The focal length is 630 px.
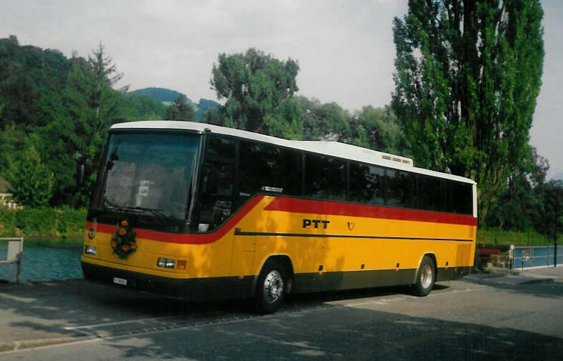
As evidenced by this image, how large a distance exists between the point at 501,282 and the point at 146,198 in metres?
15.8

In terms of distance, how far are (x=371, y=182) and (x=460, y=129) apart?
1020cm

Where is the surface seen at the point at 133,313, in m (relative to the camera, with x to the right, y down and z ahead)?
(-2.41, 2.16, 10.30)

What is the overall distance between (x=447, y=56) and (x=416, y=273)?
10369 mm

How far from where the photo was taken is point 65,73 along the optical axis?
2999 centimetres

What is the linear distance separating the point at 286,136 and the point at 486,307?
1103 inches

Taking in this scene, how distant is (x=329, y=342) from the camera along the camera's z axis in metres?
8.75

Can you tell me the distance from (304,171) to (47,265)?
15.7 meters

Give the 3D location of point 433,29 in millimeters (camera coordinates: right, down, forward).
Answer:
(5654, -5614, 23462)

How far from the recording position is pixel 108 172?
35.0 ft

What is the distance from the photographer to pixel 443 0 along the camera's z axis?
2342cm

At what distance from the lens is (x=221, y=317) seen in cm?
1057

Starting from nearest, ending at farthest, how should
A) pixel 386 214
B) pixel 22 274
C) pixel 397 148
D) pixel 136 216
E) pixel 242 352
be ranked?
pixel 242 352 < pixel 136 216 < pixel 386 214 < pixel 22 274 < pixel 397 148

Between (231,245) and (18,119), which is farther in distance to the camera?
(18,119)

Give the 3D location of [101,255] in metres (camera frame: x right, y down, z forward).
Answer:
(-2.96, 1.24, 10.45)

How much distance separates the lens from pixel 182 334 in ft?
29.1

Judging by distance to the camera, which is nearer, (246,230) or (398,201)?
(246,230)

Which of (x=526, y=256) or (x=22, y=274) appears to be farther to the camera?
(x=526, y=256)

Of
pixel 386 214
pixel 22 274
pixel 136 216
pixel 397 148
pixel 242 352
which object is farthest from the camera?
pixel 397 148

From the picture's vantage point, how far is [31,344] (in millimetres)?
7556

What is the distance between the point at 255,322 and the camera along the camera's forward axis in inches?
405

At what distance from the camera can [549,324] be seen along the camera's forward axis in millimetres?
11620

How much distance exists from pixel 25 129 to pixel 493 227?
2213cm
